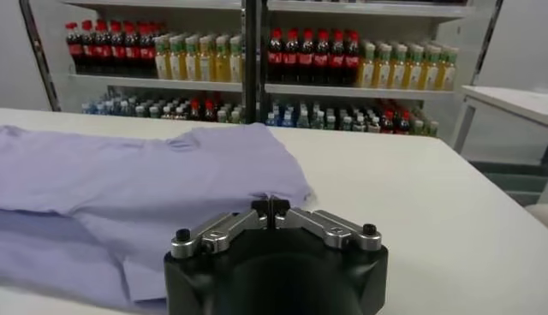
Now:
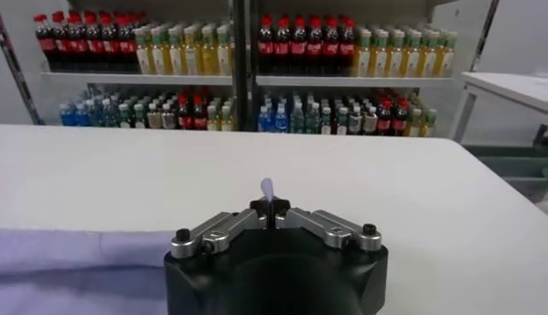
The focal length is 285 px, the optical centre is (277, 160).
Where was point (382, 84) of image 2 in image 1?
[385, 95]
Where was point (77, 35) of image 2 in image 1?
[103, 42]
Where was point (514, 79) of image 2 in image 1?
[511, 93]
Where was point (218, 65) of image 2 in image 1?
[230, 73]
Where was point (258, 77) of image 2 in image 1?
[266, 85]
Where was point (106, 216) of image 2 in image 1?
[124, 182]
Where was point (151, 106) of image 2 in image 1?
[165, 109]
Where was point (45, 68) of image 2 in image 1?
[72, 71]
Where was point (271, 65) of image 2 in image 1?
[279, 74]
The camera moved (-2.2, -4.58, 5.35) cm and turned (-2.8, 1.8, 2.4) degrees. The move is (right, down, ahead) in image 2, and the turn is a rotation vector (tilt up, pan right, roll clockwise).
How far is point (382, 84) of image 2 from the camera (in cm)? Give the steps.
Match in image 1: (385, 95)
Lens distortion: small
Corrected for the turn = (385, 95) rotated by (2.8, -1.8, -2.4) degrees = (373, 77)
Parallax in x = 373 − 382 = -9 px, too small to triangulate
Estimated depth ≈ 125.9 cm
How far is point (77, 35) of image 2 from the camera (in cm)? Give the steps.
Match in image 1: (103, 42)
Lens distortion: small
Corrected for the turn = (103, 42) rotated by (2.8, -1.8, -2.4) degrees = (81, 31)
Parallax in x = 81 − 77 = 4 px, too small to triangulate
Estimated depth ≈ 121.7 cm
